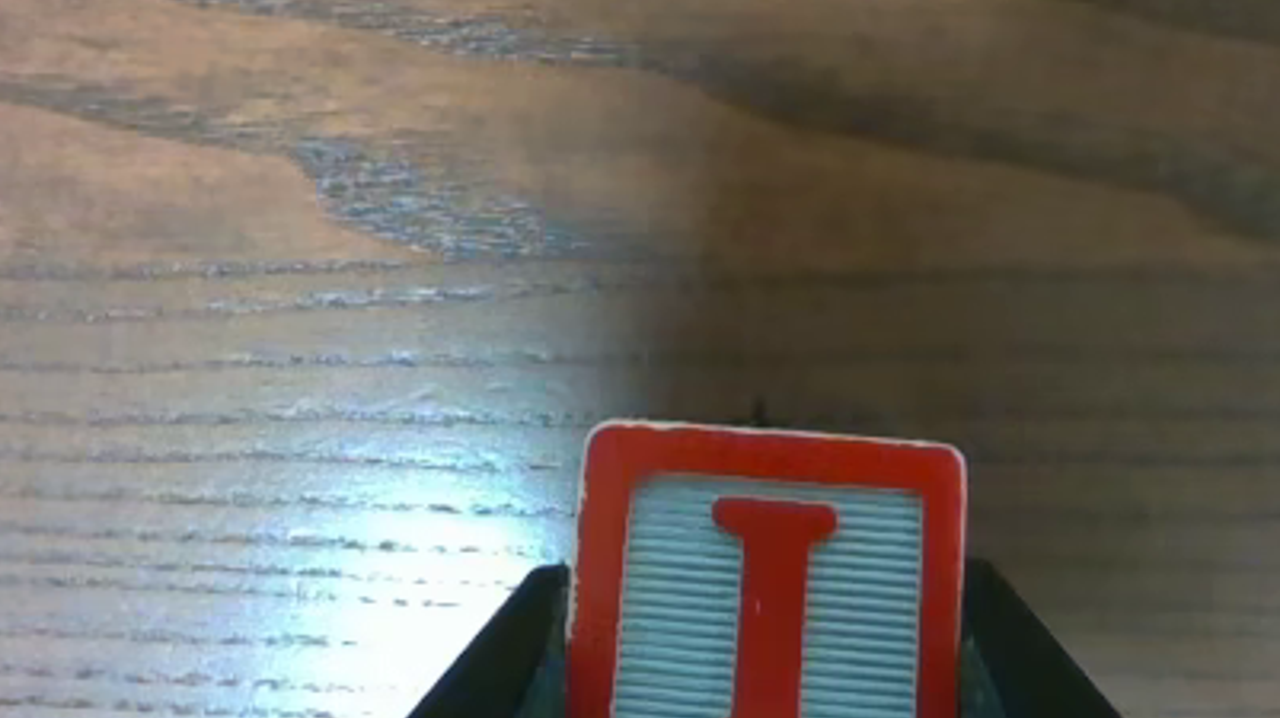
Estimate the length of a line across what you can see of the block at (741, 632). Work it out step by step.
Real size ~ 3.0 cm
Edges: (569, 620), (957, 649)
Size in the image = sqrt((957 - 569)**2 + (649 - 620)**2) = 389 px
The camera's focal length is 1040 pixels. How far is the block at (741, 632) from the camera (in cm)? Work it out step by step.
Distance = focal length * real size / size in the image = 1040 * 3.0 / 389 = 8.0 cm
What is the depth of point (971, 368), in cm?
10.9
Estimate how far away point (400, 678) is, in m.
0.115
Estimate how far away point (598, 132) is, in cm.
11.0
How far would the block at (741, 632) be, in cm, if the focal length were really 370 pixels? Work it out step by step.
Distance = focal length * real size / size in the image = 370 * 3.0 / 389 = 2.9 cm
